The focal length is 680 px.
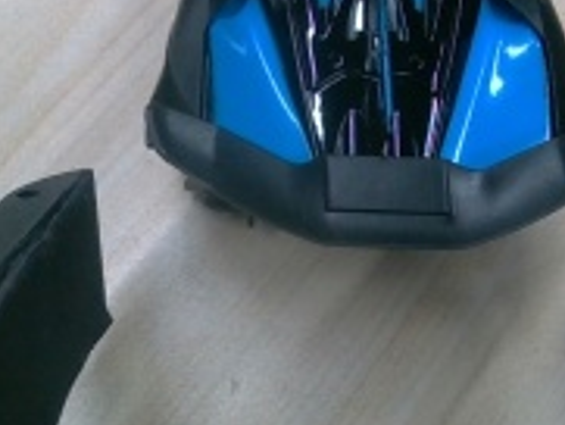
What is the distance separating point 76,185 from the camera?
8.3 cm

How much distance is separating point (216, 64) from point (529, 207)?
50 millimetres

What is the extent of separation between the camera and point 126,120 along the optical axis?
0.429 feet

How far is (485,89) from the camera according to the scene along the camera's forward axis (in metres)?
0.105

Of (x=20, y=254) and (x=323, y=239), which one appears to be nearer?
(x=20, y=254)

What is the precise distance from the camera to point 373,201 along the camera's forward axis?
0.308 feet

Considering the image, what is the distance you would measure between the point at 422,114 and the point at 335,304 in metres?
0.038

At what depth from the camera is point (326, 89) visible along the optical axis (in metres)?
0.105

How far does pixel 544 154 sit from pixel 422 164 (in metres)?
0.017

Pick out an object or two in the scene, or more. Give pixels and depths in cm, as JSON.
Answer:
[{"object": "toy car", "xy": [376, 10], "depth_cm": 10.6}]

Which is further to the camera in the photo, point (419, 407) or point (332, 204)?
point (419, 407)

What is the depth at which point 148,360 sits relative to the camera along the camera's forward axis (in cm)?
11.7

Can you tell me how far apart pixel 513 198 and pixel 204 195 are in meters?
0.057

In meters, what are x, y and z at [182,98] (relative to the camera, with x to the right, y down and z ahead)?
(-0.015, -0.017, 0.100)

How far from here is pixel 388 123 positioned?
0.103m

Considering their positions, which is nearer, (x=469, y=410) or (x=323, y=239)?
(x=323, y=239)

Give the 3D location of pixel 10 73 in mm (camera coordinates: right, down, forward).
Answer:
(-54, -28, 133)

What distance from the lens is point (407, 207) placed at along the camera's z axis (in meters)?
0.094
